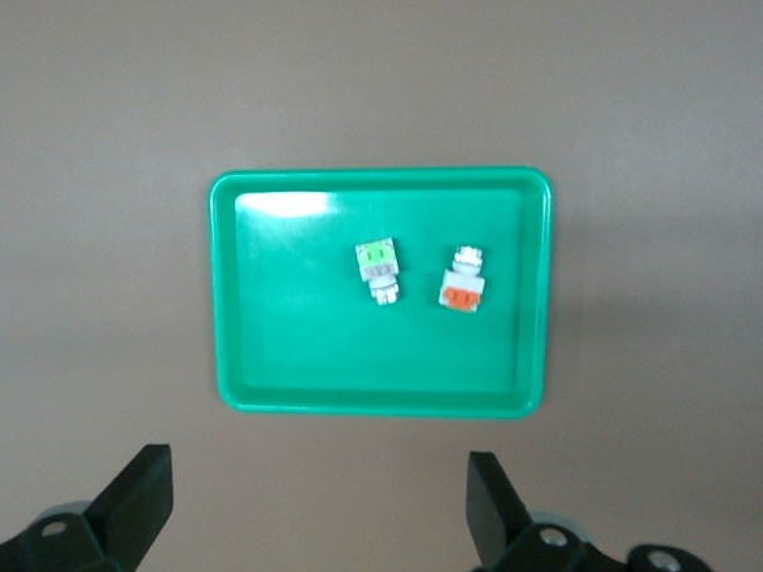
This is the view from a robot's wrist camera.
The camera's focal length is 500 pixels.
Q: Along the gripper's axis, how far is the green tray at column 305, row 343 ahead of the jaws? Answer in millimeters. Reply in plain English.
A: Along where the gripper points, the separation between its tips and the green tray at column 305, row 343 is 379 mm.
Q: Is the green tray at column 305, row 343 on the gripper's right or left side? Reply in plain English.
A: Relative to the gripper, the green tray at column 305, row 343 is on the left.
